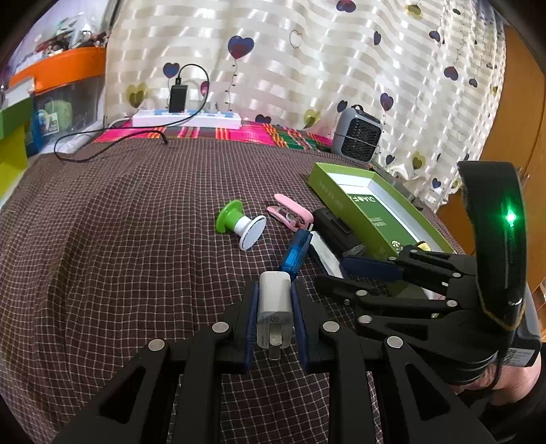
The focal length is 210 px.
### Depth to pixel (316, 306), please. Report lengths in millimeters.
Approximately 93 millimeters.

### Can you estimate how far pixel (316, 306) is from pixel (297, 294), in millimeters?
approx 13 millimeters

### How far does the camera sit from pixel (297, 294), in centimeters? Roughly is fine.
10 centimeters or so.

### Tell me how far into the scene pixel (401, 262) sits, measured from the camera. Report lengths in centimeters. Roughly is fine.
That's 15 centimeters.

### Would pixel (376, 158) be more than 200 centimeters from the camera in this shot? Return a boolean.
False

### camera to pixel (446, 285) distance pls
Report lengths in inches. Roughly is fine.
It's 5 inches away.

